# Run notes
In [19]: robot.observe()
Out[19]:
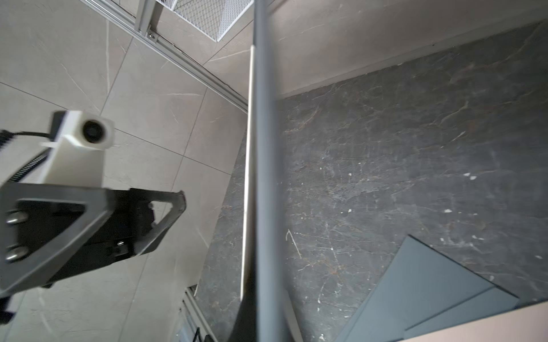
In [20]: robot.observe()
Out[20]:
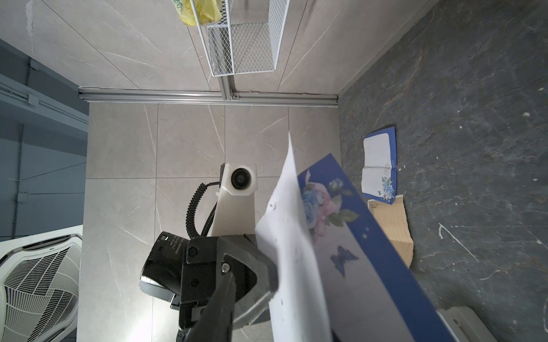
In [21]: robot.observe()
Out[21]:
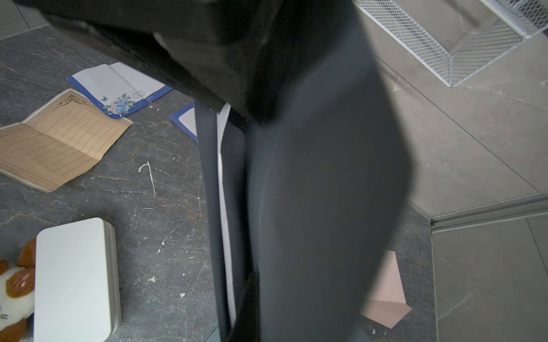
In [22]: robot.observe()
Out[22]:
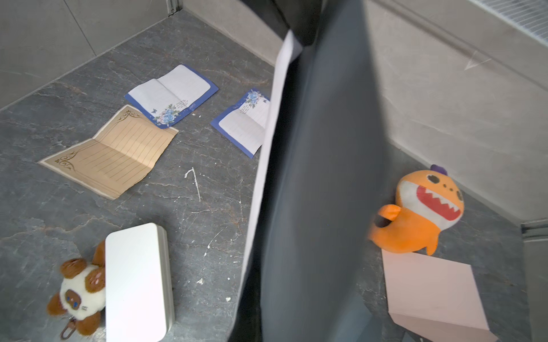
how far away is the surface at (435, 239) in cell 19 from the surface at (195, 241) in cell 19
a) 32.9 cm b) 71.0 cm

b

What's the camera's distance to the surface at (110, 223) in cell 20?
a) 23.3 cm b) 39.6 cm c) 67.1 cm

c

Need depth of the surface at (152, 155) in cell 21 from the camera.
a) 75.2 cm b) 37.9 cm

b

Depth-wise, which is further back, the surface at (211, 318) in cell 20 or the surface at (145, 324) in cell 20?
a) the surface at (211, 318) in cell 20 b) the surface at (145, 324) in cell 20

b

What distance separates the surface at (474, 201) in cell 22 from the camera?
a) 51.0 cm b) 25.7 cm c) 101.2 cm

a

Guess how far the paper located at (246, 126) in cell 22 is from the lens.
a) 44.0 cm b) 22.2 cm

a

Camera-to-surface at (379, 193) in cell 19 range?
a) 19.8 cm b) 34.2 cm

b

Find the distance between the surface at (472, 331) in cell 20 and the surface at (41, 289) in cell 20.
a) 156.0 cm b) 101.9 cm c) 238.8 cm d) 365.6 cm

c

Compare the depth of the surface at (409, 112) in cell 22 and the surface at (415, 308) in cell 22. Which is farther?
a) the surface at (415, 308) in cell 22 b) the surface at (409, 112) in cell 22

b

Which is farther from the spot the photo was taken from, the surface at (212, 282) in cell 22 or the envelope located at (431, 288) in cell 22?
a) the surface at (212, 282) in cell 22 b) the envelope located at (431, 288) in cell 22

b

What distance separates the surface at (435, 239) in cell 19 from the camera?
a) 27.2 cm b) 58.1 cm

a

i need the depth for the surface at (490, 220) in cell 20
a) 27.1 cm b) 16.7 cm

a

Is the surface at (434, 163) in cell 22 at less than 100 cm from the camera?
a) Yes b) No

a

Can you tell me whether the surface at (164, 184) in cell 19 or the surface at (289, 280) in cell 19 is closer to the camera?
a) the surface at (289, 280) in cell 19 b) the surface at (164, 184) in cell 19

a

